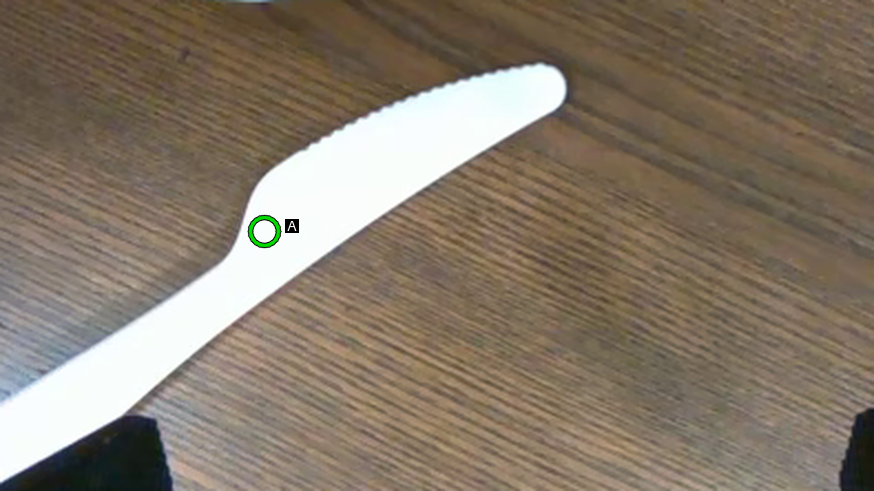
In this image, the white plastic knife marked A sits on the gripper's left.
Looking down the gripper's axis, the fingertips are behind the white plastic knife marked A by 70 millimeters.
